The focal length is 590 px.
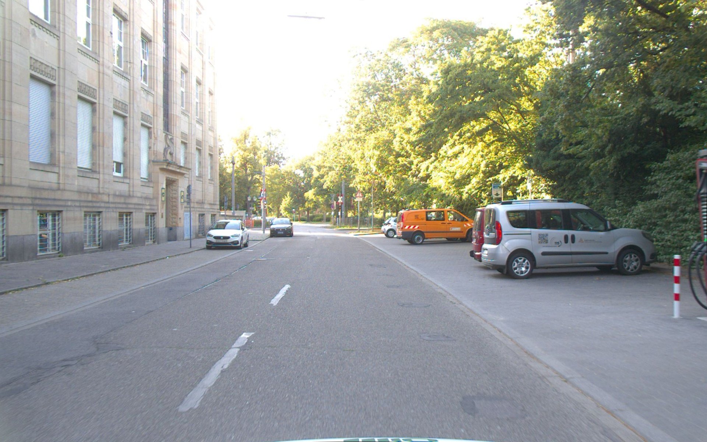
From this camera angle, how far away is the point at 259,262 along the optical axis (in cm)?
2112

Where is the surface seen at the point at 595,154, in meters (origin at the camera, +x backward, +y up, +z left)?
(-19.39, 1.94, -7.71)

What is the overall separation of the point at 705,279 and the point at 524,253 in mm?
6537

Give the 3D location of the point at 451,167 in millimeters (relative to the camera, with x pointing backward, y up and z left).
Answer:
(-35829, 2847, -5551)

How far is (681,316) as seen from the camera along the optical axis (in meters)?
8.75

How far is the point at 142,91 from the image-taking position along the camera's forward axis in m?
29.0

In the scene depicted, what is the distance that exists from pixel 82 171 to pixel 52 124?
2.30 metres

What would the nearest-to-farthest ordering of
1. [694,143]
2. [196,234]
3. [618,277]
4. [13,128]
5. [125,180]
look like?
[618,277] → [694,143] → [13,128] → [125,180] → [196,234]

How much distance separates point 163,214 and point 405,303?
921 inches

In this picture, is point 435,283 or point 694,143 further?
point 694,143

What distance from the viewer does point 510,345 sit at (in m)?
7.37

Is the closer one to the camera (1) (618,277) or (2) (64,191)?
(1) (618,277)

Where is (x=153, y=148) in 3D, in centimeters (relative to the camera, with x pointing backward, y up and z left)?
(-3062, 337, 1060)

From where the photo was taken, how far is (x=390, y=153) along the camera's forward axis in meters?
48.0

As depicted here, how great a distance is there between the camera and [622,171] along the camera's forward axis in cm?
1962

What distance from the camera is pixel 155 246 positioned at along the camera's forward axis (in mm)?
28421

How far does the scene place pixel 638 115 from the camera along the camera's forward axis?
1818cm

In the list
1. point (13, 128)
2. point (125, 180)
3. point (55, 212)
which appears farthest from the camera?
point (125, 180)

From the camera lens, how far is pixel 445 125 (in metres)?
27.0

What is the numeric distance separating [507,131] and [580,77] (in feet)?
36.5

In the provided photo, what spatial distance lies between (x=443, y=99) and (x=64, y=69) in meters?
15.0

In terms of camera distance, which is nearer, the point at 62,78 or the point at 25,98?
the point at 25,98

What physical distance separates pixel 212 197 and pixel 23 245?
25361 millimetres
